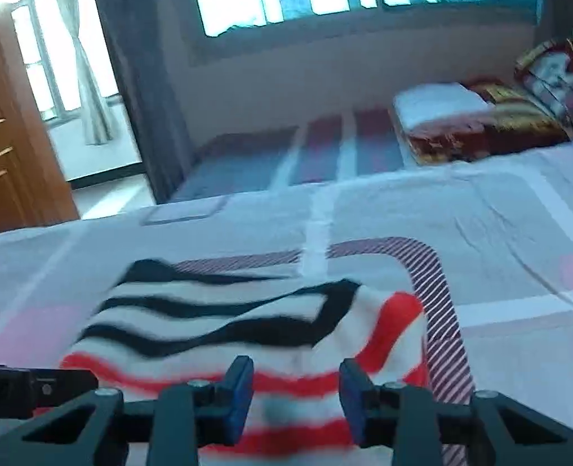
Prompt: Along the viewing direction, how far away is the spot at (323, 342), in m? Leave out the unit.
Response: 0.21

Prompt: What's the camera's distance to the spot at (90, 256), in m? Leave out the unit.
Response: 0.45

Prompt: From the spot at (90, 256), how far is the spot at (126, 162), in m? Leave out the unit.
Response: 3.36

Prompt: I want to know how far the spot at (446, 38) is from the camera. Report lengths in m. Leave out the unit.
Response: 1.60

Prompt: what is distance of the spot at (200, 145) to the camera
Report lengths in m. Leave out the unit.
Response: 1.94

Prompt: Tell me how far it is between the spot at (446, 38) and the spot at (269, 67). Report lengths in m. Leave out the unit.
Response: 0.80

Prompt: How much deeper does the spot at (126, 162) sit in the image than the spot at (269, 67), in m? Leave out the unit.
Response: 1.75

